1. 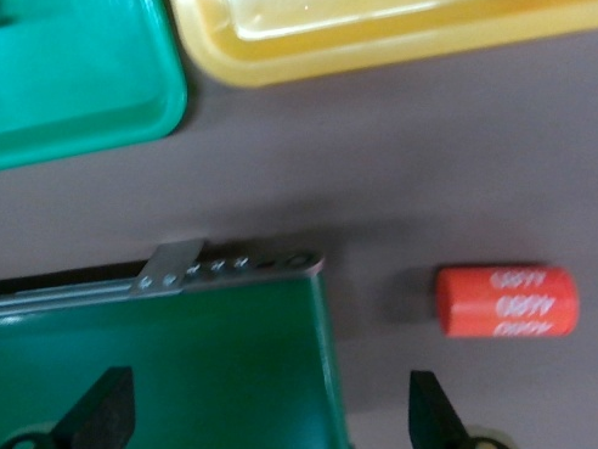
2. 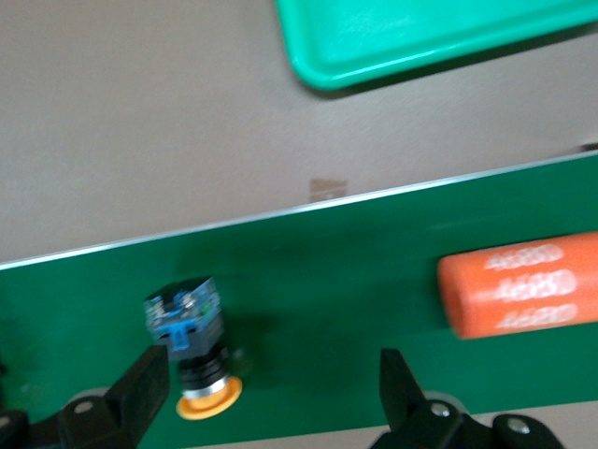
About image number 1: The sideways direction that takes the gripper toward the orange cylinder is right.
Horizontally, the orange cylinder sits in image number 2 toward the right.
